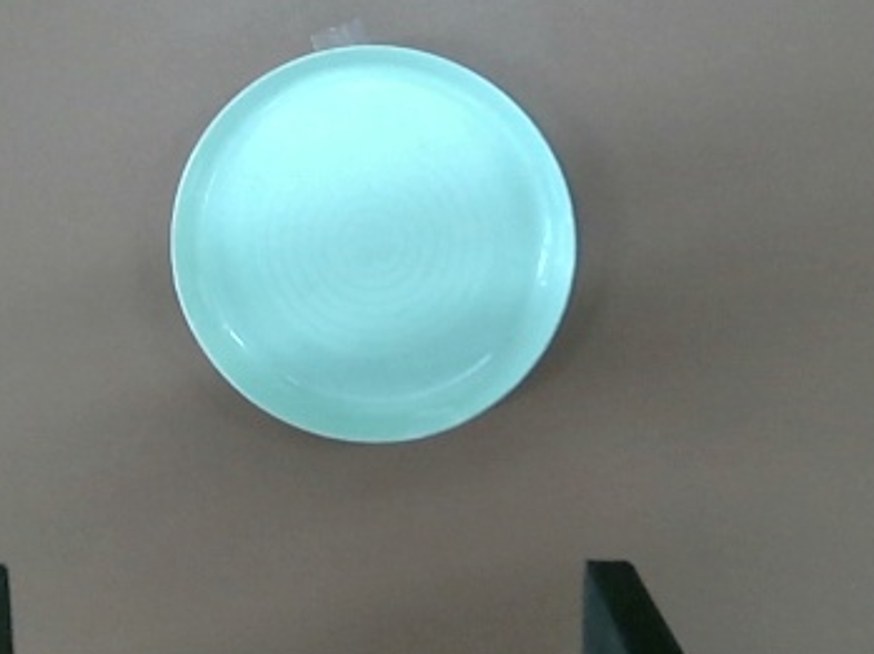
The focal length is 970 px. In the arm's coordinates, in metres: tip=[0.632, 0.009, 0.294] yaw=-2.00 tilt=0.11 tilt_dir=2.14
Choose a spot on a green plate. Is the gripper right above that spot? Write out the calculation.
Green plate: at (376, 246)
Spot straight below the gripper: (372, 240)
Gap right in the image ≈ 0.002 m
Gap up in the image ≈ -0.002 m
Image right, in the arm's axes = (cos(yaw), sin(yaw)) = (cos(-2.00), sin(-2.00)) = (-0.416, -0.909)
Image up, in the arm's axes = (-sin(yaw), cos(yaw)) = (0.909, -0.416)
Move = gap right · image right + gap up · image up = 0.002 · (-0.416, -0.909) + (-0.002) · (0.909, -0.416) = (-0.003, -0.001) m
Target = tip + move = (0.632, 0.009) + (-0.003, -0.001) = (0.629, 0.008) m
Length of the move = √((-0.003)² + (-0.001)²) = 0.003 m
Lined up (within 0.02 m)? 0.003 < 0.02, so yes
